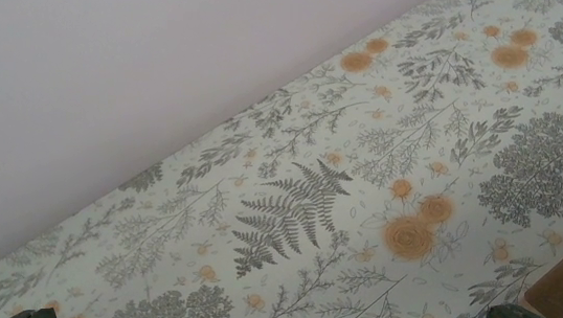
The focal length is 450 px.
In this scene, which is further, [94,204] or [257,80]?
[257,80]

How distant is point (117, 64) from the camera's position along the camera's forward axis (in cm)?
46.9

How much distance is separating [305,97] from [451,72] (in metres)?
0.18

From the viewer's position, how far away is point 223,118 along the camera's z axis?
582 mm

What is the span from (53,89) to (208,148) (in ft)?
0.60

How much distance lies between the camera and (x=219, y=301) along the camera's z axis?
0.41 m

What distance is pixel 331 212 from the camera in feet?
1.49

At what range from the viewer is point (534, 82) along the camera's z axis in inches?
20.42

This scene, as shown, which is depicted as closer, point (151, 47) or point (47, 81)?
point (47, 81)

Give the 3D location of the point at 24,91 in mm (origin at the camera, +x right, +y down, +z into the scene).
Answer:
(-252, -66, 431)

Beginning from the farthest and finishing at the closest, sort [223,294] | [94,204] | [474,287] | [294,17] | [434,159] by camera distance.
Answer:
[294,17] → [94,204] → [434,159] → [223,294] → [474,287]

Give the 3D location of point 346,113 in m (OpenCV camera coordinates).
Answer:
(0.076, -0.053, 0.540)

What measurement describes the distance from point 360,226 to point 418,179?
0.08m

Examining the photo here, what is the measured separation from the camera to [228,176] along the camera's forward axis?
0.51 metres

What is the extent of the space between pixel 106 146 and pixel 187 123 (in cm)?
10.1

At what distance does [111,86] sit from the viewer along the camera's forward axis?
0.48 metres

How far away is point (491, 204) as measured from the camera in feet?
1.41

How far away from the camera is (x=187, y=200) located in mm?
499

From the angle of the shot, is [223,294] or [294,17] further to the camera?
[294,17]

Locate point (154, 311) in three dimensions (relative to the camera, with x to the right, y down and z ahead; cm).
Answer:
(-12.1, 14.4, 41.9)

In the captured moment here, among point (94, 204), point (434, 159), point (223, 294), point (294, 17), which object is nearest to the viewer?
point (223, 294)

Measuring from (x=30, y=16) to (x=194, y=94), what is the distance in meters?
0.19

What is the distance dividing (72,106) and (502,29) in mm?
523
